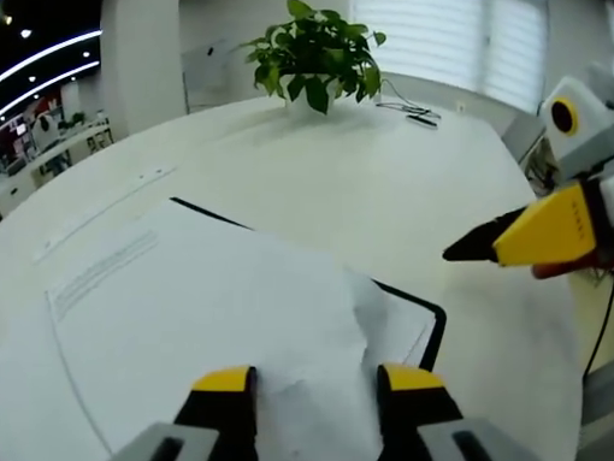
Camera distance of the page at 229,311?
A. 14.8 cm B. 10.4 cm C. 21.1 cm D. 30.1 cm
A
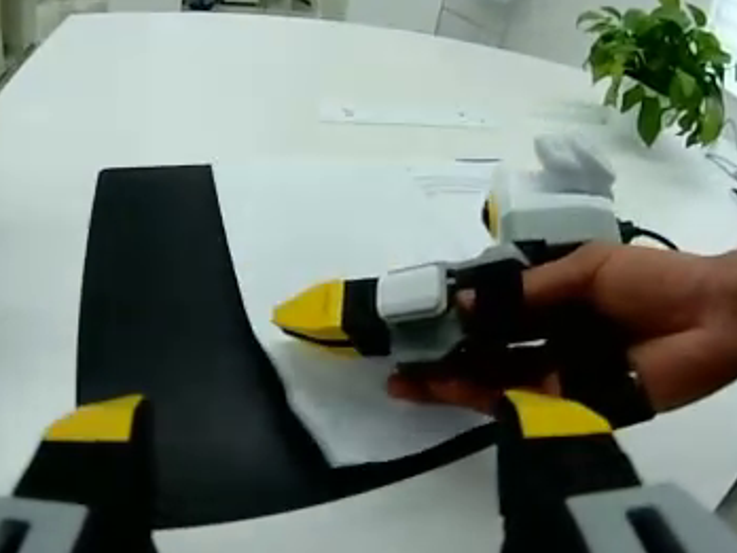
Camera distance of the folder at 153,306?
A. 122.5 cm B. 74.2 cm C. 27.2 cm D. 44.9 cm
C
